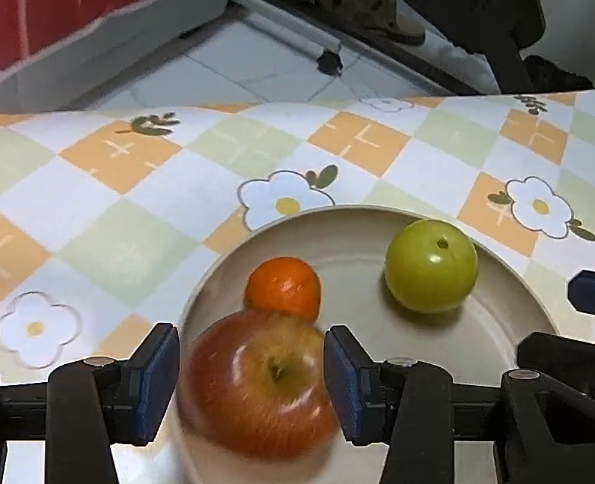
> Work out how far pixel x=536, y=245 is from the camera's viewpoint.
13.6 in
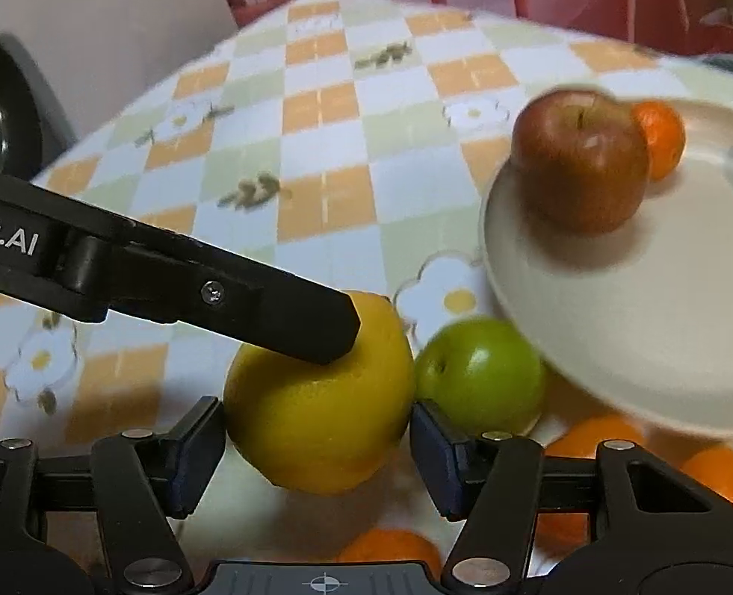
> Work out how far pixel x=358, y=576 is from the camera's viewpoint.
2.3 in
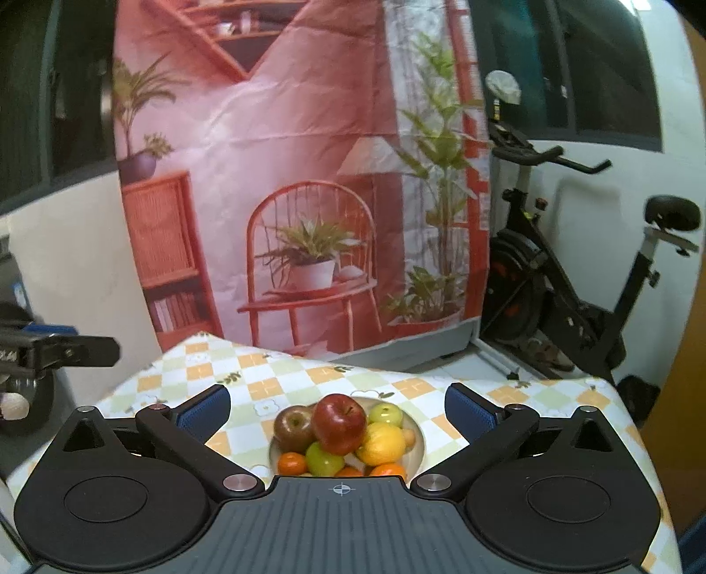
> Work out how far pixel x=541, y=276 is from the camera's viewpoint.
43.2 in
